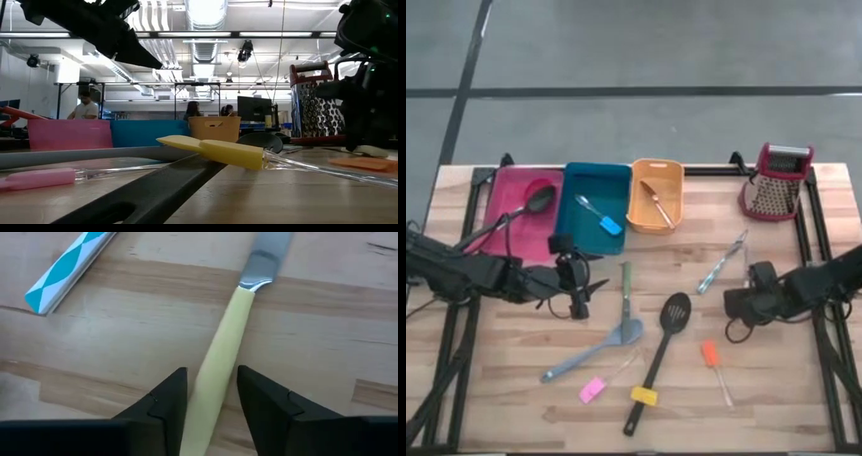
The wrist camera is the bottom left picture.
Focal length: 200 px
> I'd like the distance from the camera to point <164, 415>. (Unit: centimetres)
6.1 centimetres
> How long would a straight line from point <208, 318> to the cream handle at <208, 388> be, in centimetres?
3.1 centimetres
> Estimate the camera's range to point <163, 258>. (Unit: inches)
3.7 inches
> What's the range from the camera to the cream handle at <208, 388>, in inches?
3.5 inches
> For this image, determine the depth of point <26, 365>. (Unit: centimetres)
11.1 centimetres
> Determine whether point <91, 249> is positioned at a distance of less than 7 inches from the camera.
yes
